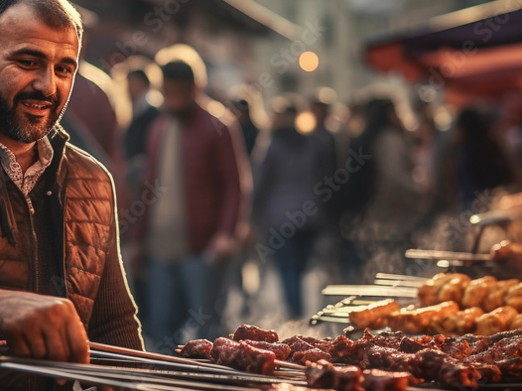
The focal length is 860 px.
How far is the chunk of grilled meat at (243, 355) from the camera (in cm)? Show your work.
Opposite edges: (212, 346), (275, 364)
True span ≈ 21.8 cm
Span in pixels = √((275 - 212)² + (364 - 346)²) = 66 px
Distance from the camera = focal length × true span / span in pixels = 860 × 21.8 / 66 = 284.1 cm
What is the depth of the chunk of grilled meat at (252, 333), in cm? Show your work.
Opposite edges: (234, 332), (278, 335)
True span ≈ 17.5 cm
Span in pixels = √((278 - 234)² + (335 - 332)²) = 44 px
Distance from the camera = focal length × true span / span in pixels = 860 × 17.5 / 44 = 342.0 cm
